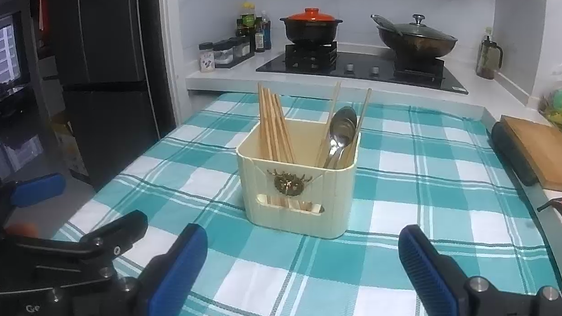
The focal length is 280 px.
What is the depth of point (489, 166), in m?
0.55
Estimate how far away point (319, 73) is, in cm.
95.1
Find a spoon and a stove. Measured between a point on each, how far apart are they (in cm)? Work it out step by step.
Spoon: at (342, 128), depth: about 41.3 cm
Stove: at (322, 60), depth: about 103.8 cm
Difference in the image plane: about 30.8 cm
Depth difference = 103.8 - 41.3 = 62.5 cm
Total distance = sqrt(difference in the image plane^2 + depth difference^2) = sqrt(30.8^2 + 62.5^2) = 69.7 cm
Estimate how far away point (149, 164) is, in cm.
55.4
